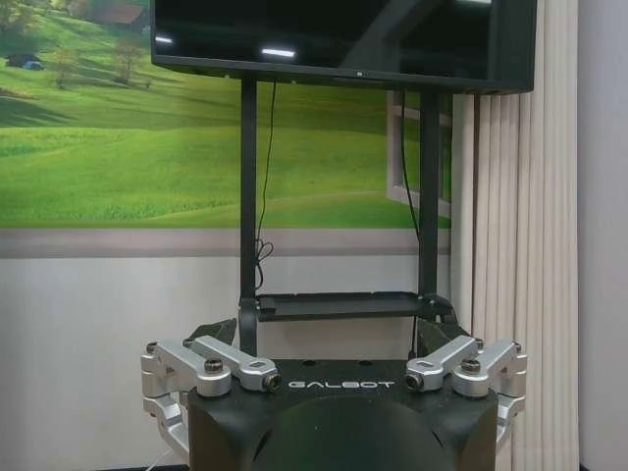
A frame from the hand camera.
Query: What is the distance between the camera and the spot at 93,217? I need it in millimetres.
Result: 1087
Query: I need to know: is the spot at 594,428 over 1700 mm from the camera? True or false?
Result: False
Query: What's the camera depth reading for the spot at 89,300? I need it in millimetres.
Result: 1096
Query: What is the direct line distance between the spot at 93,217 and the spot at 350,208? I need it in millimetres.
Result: 748
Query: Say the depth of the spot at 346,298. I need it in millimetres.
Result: 1057
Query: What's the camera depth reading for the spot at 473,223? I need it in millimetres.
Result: 1100
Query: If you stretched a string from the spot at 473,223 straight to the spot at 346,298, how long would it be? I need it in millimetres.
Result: 427
